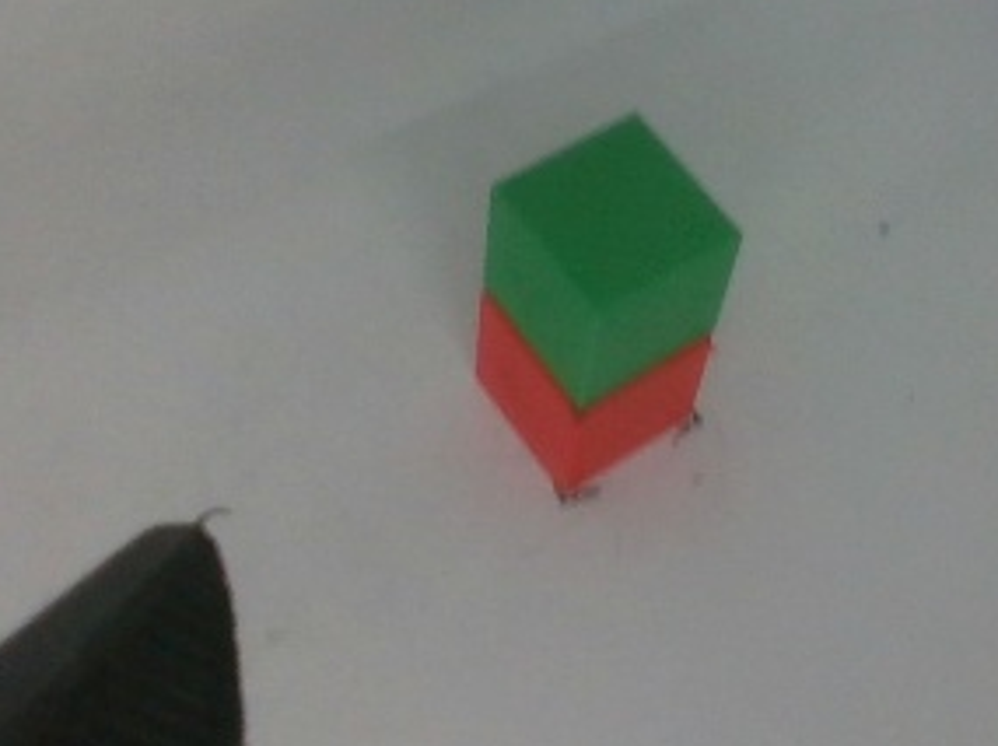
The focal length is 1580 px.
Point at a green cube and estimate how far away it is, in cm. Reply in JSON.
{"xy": [614, 239], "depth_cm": 42.1}
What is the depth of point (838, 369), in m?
0.533
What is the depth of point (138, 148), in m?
0.551
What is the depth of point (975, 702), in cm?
47.2
